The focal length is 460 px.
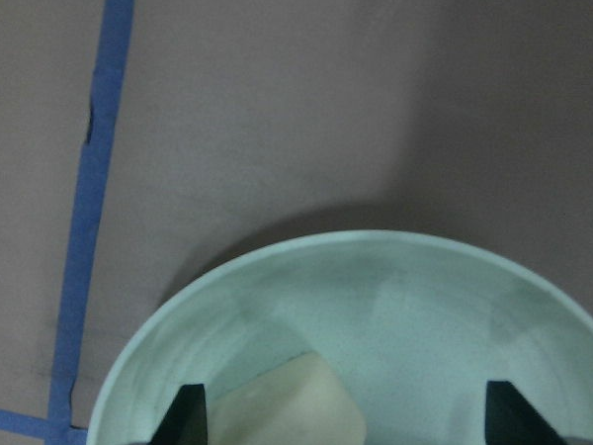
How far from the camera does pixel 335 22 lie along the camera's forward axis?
14.8cm

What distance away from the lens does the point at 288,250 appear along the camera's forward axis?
138 mm

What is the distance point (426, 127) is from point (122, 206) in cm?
11.1

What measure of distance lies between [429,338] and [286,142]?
0.089 meters

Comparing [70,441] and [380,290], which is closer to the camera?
[380,290]

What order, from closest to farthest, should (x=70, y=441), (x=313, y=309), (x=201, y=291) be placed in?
(x=201, y=291)
(x=313, y=309)
(x=70, y=441)

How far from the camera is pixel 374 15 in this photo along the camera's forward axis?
0.147 meters

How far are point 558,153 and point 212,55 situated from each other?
0.398 ft

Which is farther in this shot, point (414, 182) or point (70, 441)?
point (70, 441)

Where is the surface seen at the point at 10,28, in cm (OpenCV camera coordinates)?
(-9.5, -6.5, 15.4)

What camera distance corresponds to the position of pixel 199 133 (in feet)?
0.521

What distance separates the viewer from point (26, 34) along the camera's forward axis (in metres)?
0.155

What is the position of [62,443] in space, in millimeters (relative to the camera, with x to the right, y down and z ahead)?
(-98, 93, 193)

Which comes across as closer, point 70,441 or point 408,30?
point 408,30

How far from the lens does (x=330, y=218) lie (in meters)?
0.163

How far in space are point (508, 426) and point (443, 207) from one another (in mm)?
72

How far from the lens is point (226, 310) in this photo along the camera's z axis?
16.3cm

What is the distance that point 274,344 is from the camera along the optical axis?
0.172m

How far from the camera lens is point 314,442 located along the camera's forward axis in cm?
14.0

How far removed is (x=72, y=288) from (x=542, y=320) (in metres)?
0.170

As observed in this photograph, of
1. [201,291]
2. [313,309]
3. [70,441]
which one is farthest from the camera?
[70,441]

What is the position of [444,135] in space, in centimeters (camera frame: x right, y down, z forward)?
(5.0, -2.9, 15.4)

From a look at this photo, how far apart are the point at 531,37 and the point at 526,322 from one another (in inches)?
3.76
